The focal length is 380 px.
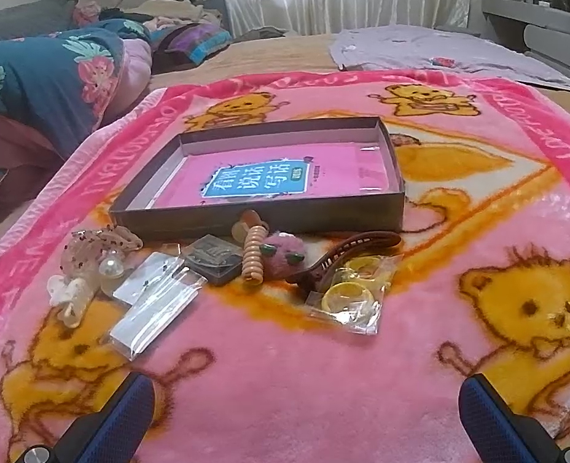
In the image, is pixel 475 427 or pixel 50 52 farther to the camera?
pixel 50 52

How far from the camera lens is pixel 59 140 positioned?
0.591 meters

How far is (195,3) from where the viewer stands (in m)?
2.394

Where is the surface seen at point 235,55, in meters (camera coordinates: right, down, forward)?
(-0.201, -0.701, 1.375)

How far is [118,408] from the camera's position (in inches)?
3.40

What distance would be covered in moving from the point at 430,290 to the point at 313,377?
116 millimetres

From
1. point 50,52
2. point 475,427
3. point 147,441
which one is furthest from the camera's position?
point 50,52

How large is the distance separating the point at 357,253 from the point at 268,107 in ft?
1.639

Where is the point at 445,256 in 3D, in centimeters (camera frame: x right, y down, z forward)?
(13.8, 2.0, 30.5)

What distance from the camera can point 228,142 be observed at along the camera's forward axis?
54.9 centimetres

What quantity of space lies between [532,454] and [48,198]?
0.667m

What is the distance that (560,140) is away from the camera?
48.5cm

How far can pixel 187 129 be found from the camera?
0.672m

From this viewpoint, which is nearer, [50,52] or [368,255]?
[368,255]

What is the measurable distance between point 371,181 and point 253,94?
46.4 cm

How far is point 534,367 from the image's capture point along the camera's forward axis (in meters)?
0.202

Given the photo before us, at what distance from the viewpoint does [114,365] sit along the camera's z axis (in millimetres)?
248

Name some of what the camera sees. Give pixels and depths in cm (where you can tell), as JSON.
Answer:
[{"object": "lilac cloth", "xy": [433, 54]}, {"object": "brown clip", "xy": [341, 251], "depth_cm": 29.8}, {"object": "beaded bracelet", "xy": [253, 254]}]
